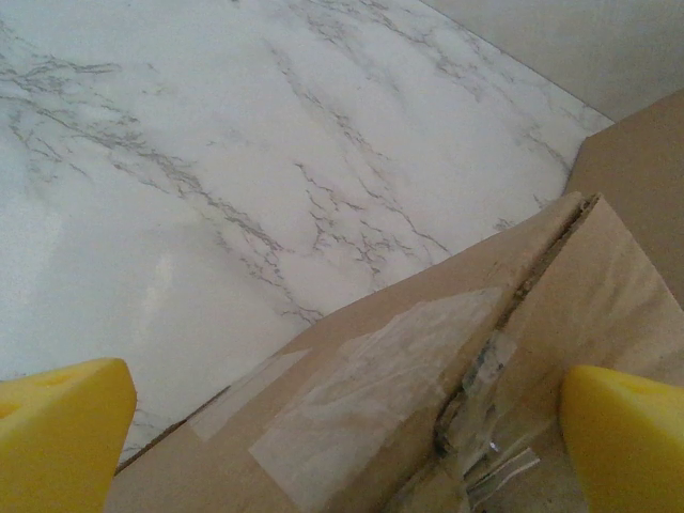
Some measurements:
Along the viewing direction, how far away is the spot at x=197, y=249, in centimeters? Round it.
Around 21 centimetres.
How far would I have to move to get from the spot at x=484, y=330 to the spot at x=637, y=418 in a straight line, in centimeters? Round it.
Around 3 centimetres.
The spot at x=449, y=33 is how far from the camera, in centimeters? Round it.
Around 34 centimetres.
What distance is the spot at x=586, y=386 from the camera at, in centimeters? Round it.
Around 8 centimetres.
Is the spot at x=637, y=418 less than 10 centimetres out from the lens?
Yep.
